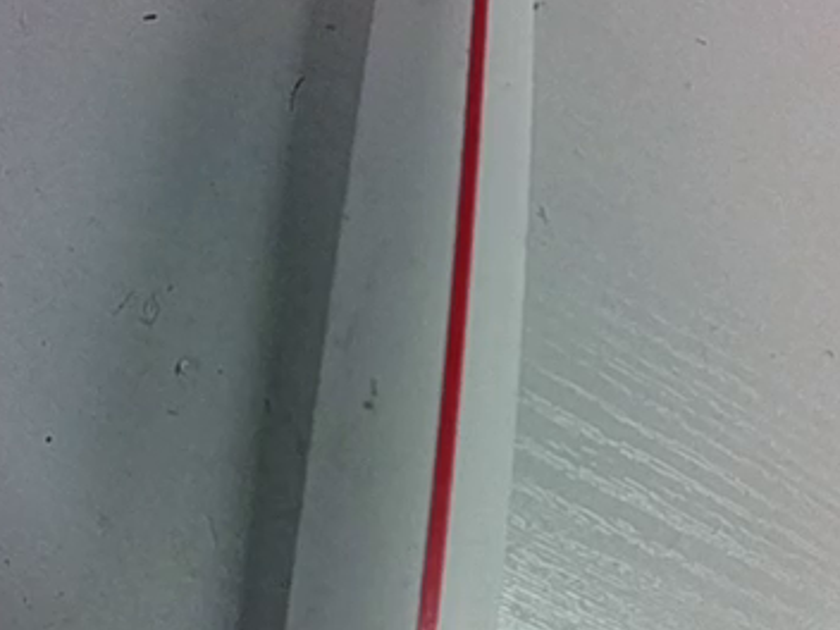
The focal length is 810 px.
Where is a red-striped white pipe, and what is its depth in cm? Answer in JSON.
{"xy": [406, 490], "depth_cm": 10.2}
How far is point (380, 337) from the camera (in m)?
0.109
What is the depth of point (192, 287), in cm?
10.8
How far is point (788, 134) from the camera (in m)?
0.147
